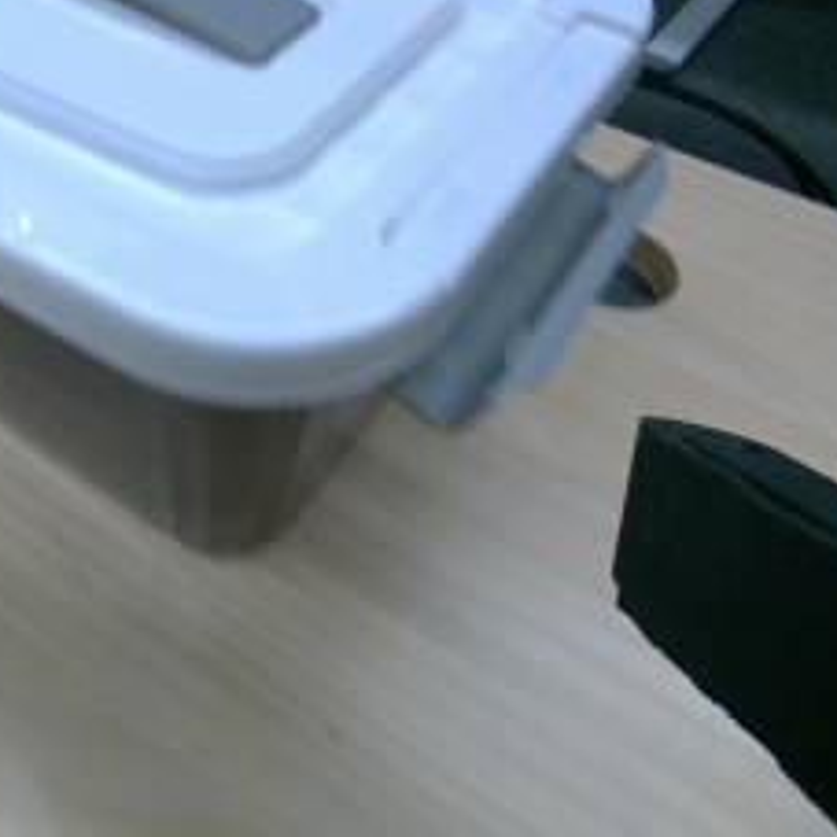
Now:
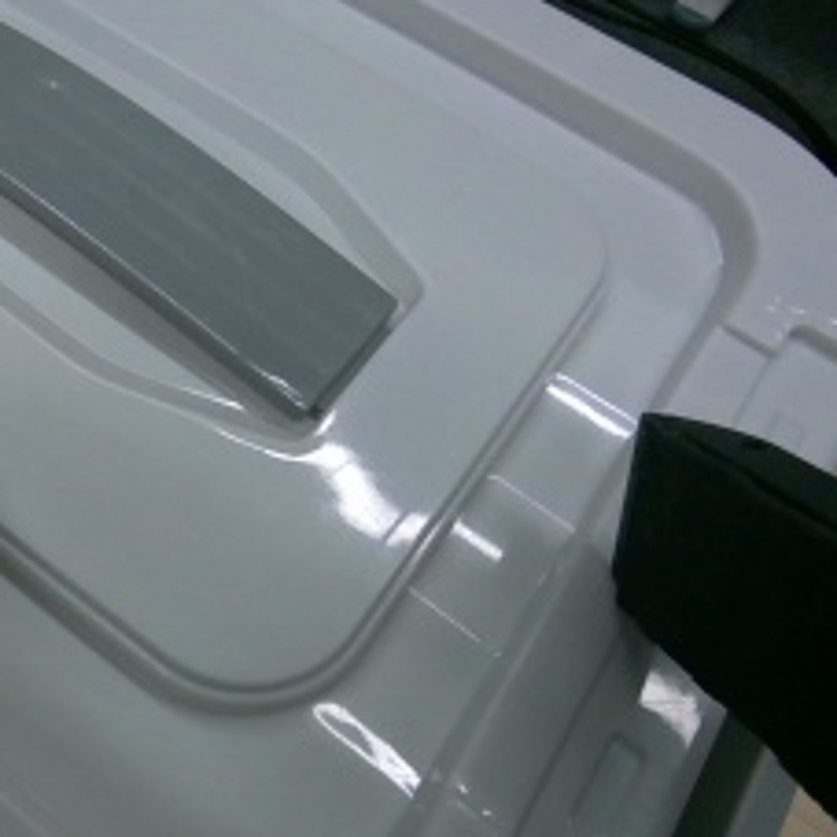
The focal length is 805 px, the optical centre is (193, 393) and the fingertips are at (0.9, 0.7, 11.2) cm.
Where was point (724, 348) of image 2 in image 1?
[536, 25]
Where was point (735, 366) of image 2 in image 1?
[542, 34]
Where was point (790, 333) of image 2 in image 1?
[578, 14]
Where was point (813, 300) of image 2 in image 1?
out of view
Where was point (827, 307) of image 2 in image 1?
[602, 4]
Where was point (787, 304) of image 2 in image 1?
out of view
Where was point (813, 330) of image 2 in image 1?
[591, 10]
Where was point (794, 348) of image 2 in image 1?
[584, 27]
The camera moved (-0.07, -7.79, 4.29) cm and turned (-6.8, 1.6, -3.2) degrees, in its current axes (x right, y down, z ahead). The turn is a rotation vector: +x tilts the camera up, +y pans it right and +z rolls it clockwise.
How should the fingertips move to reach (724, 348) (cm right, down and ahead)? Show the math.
Same point in image 1: (536, 25)
Lens distortion: small
Corrected for the turn = (536, 25) rotated by (6.8, -1.6, 3.2) degrees = (554, -71)
Shift in y = -71 - 348 = -419 px
Pixels from centre = -71 - 393 = -464 px
Depth = (focal length * move down - pixels from centre * move ahead) / shift = (805 * (-7.79) - (-464) * 4.29) / (-419) = (-6270.95 - (-1990.56)) / (-419) = -4280.39 / (-419) = 10.2 cm
Right of the camera = (x - centre x) * depth / focal length = (724 - 193) * 10.2 / 805 = 6.7 cm
Down from the camera = (y - centre y) * depth / focal length = (348 - 393) * 10.2 / 805 = -0.6 cm
Offset = (right, down, depth) - fingertips = (6.7, -0.6, 10.2) - (0.9, 0.7, 11.2) = (5.8, -1.3, -1.0) cm
If I closed now, would that point be between the fingertips? no
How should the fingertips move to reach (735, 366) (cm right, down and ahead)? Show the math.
Same point in image 1: (542, 34)
Lens distortion: small
Corrected for the turn = (542, 34) rotated by (6.8, -1.6, 3.2) degrees = (559, -61)
Shift in y = -61 - 366 = -427 px
Pixels from centre = -61 - 393 = -454 px
Depth = (focal length * move down - pixels from centre * move ahead) / shift = (805 * (-7.79) - (-454) * 4.29) / (-427) = (-6270.95 - (-1947.66)) / (-427) = -4323.29 / (-427) = 10.1 cm
Right of the camera = (x - centre x) * depth / focal length = (735 - 193) * 10.1 / 805 = 6.8 cm
Down from the camera = (y - centre y) * depth / focal length = (366 - 393) * 10.1 / 805 = -0.3 cm
Offset = (right, down, depth) - fingertips = (6.8, -0.3, 10.1) - (0.9, 0.7, 11.2) = (5.9, -1.0, -1.1) cm
If I closed now, would that point be between the fingertips? no
